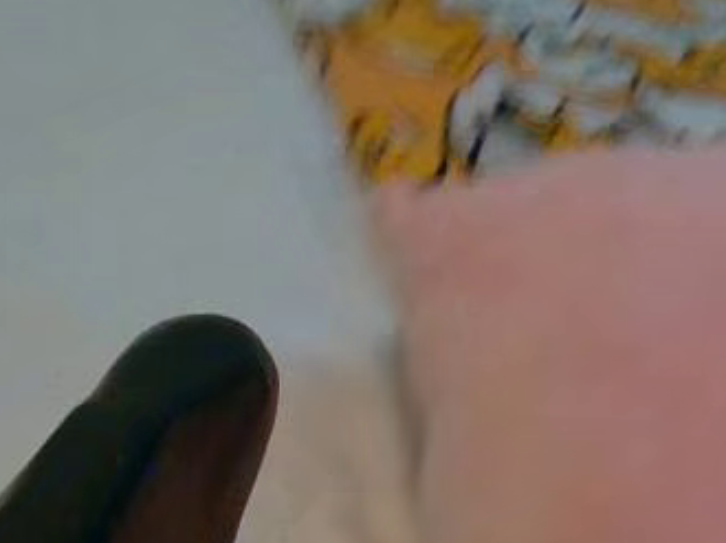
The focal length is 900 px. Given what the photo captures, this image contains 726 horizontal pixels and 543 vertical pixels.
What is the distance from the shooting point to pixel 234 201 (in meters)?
0.501

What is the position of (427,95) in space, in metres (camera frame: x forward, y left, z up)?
(0.610, -0.046, 0.119)

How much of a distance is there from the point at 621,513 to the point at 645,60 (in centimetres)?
62.7

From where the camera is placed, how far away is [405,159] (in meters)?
0.534

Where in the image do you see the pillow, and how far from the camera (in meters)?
(691, 434), 0.203 meters

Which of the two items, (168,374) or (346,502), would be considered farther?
(346,502)

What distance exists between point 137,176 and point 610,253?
0.317 metres

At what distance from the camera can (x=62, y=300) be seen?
1.364 feet

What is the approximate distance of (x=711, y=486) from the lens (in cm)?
19.0

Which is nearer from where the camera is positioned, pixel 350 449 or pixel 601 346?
pixel 601 346

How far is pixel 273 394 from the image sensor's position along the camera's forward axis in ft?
0.342

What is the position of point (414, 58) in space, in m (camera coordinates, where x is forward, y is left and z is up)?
(0.669, -0.040, 0.158)

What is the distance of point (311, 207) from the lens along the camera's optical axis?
506mm

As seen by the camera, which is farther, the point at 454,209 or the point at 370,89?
the point at 370,89

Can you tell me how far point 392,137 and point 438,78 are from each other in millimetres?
109

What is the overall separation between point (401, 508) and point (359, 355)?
9.0 centimetres

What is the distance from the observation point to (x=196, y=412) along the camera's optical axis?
82 millimetres

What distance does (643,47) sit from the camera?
0.775m
